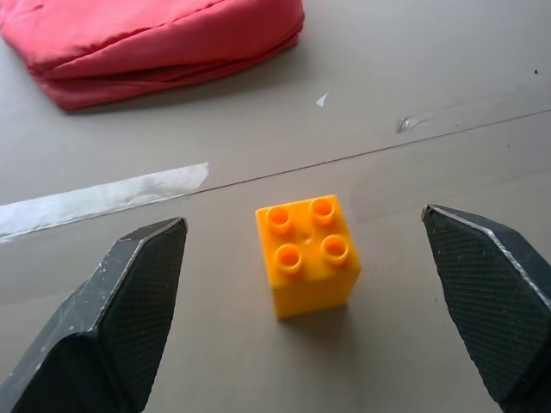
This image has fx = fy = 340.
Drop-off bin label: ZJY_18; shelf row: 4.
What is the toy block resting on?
The toy block is resting on a flat, greyish surface.

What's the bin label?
The drop-off bin label is ZJY_18.

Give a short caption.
An orange studded toy block and a piece of red fabric, seen from a gripper camera.

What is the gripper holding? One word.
Nothing

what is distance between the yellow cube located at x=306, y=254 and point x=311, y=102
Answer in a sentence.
Taking depth into account, the yellow cube located at x=306, y=254 and point x=311, y=102 are 14.0 centimeters apart.

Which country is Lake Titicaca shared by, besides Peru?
Bolivia

